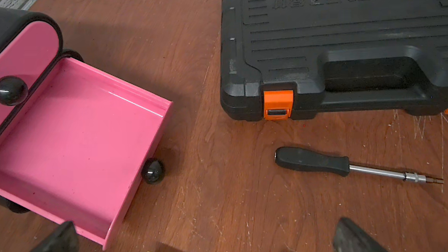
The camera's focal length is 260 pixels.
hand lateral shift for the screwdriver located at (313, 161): 0.13 metres right
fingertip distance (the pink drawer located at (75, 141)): 0.29 metres
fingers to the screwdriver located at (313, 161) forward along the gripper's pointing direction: 0.18 metres
